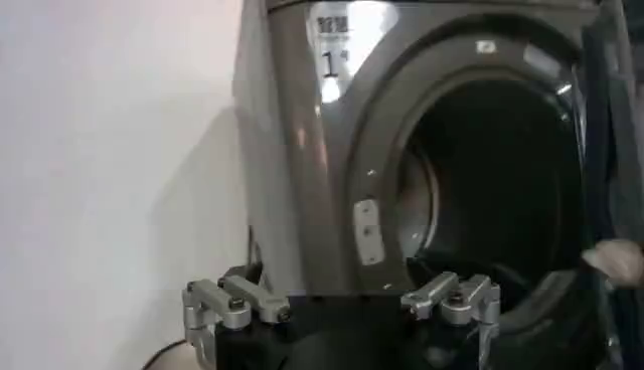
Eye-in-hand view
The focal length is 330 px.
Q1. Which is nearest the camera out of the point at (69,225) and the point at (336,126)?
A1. point at (336,126)

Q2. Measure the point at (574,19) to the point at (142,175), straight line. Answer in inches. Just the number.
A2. 48.8

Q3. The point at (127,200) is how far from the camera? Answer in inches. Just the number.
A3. 44.9

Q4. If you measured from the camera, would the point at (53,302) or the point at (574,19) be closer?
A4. point at (574,19)

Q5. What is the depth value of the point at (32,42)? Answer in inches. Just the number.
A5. 43.4

